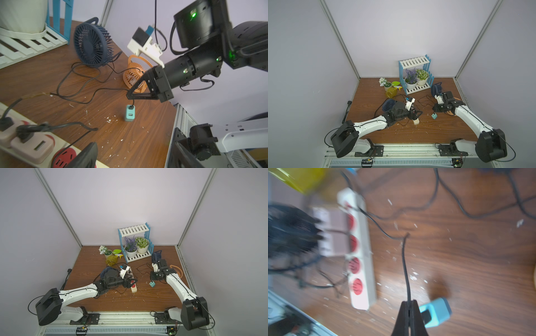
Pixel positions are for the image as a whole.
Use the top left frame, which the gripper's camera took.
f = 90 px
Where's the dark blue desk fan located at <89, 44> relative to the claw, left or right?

left

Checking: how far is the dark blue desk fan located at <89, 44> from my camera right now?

around 31.8cm

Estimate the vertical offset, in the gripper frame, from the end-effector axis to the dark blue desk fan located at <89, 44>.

7.6cm up

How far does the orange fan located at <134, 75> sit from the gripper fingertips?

around 32.4cm

